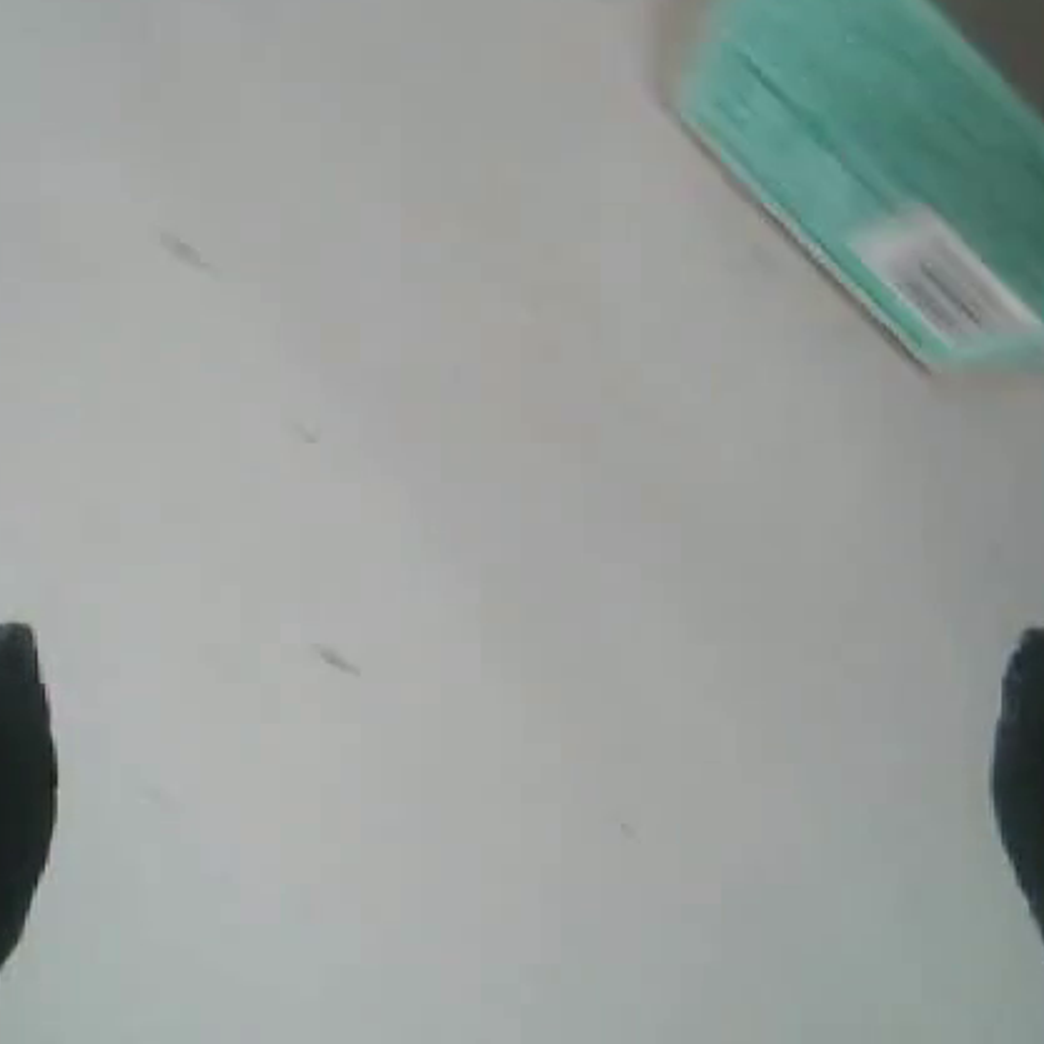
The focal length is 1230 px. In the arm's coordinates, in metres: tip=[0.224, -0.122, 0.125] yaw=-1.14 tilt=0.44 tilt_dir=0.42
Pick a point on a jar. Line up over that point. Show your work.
Jar: pixel (922, 194)
Where the gripper would land: (522, 601)
Error right in the picture ≈ 0.053 m
Error up in the picture ≈ 0.061 m
Picture right, in the arm's axes = (cos(yaw), sin(yaw)) = (cos(-1.14), sin(-1.14)) = (0.418, -0.909)
Picture up, in the arm's axes = (-sin(yaw), cos(yaw)) = (0.909, 0.418)
Move = error right × picture right + error up × picture up = 0.053 × (0.418, -0.909) + 0.061 × (0.909, 0.418) = (0.078, -0.023) m
Goal = tip + move = (0.224, -0.122) + (0.078, -0.023) = (0.302, -0.145) m
Length of the move = √(0.078² + (-0.023)²) = 0.081 m
Lined up to begin with (within 0.02 m)? 0.081 ≥ 0.02, so no
